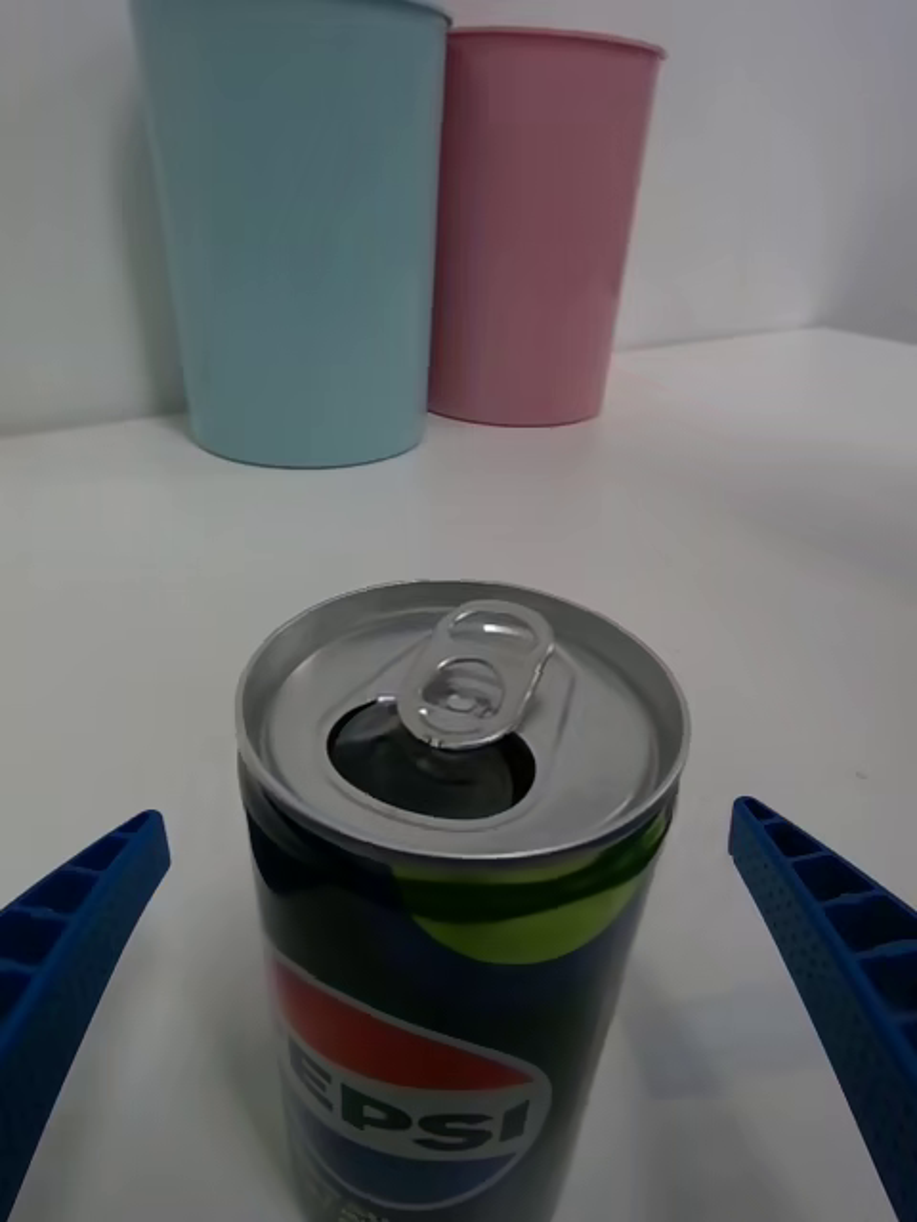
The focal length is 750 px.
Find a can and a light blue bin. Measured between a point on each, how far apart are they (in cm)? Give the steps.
Can: at (453, 850), depth: about 7.0 cm
Light blue bin: at (297, 184), depth: about 36.0 cm
Offset across the image: about 24.3 cm
Depth offset = 36.0 - 7.0 = 29.0 cm
Distance = sqrt(offset across the image^2 + depth offset^2) = sqrt(24.3^2 + 29.0^2) = 37.8 cm
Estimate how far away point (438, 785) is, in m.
0.081
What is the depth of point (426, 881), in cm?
7.0
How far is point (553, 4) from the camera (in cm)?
54.3
